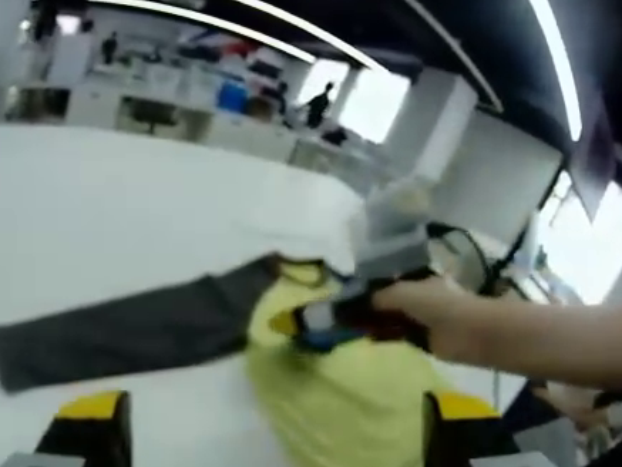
Input: How far does the camera sit from the surface at (51, 101)? Round it. Spell it out.
Output: eight feet
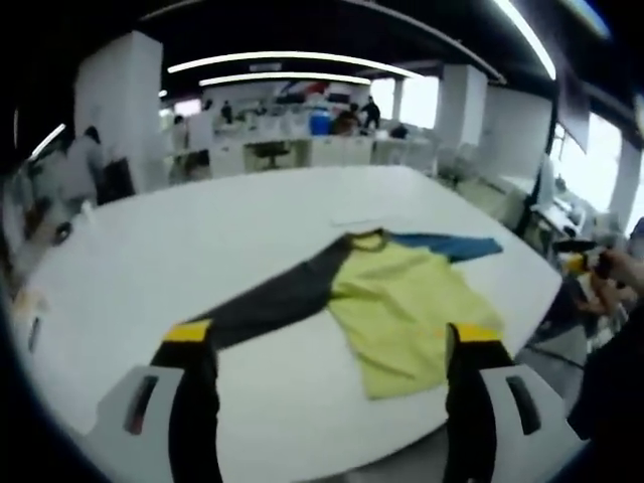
Input: How far does the camera sit from the surface at (275, 74)? Round it. Spell it out.
Output: seventeen feet
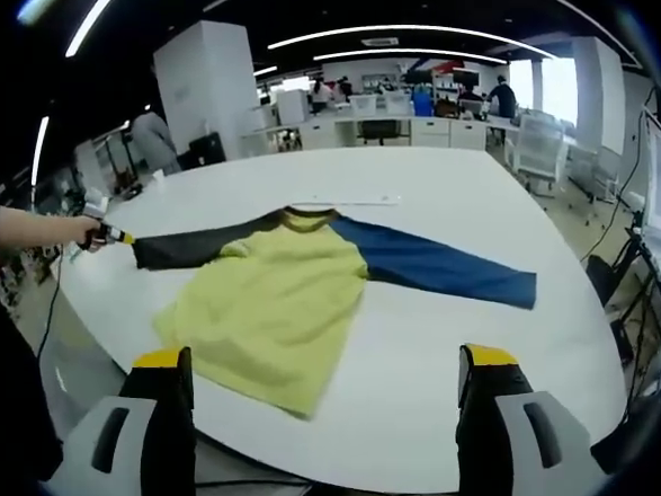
Input: How far does the camera sit from the surface at (325, 201)? Round it. Spell it out.
Output: two feet
